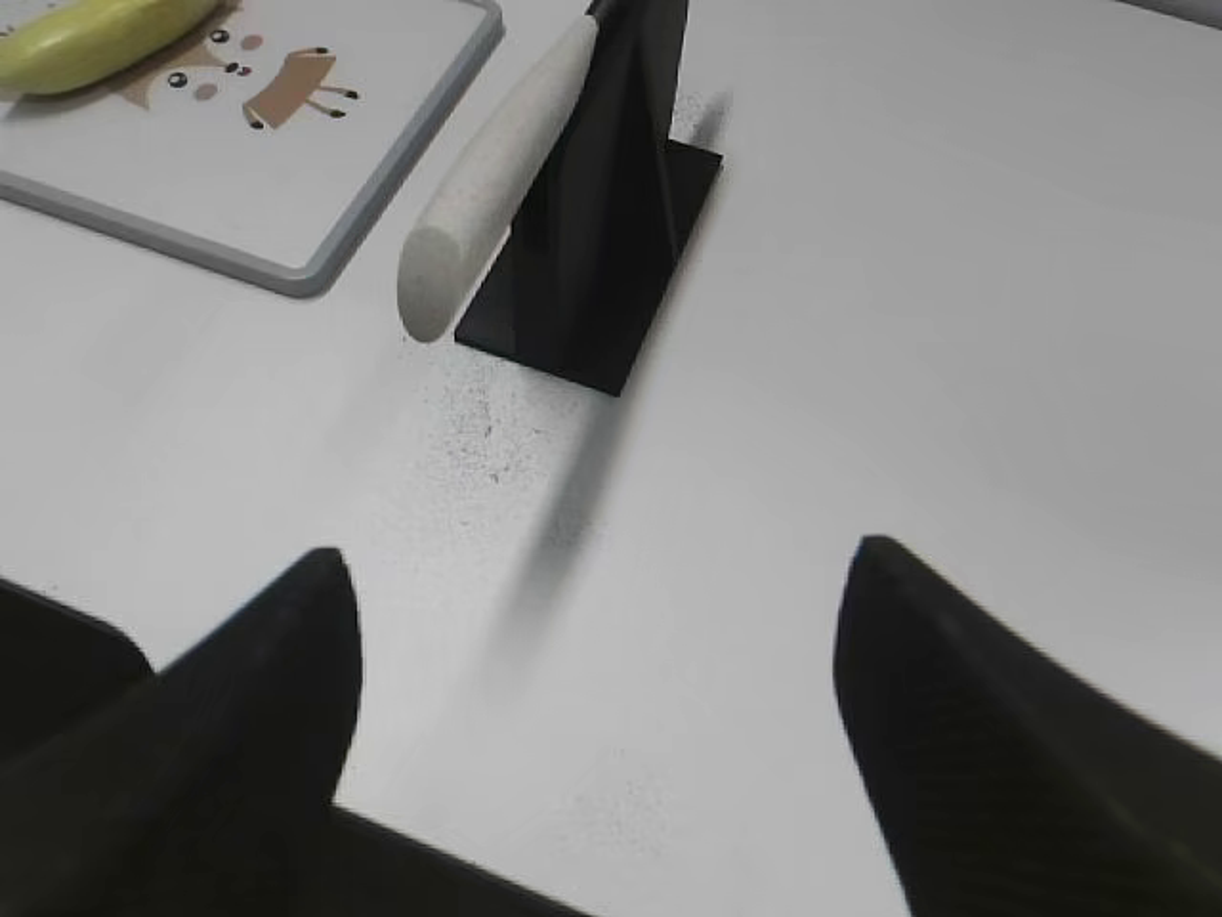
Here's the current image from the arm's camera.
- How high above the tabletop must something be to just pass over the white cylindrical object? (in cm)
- Around 15.0 centimetres
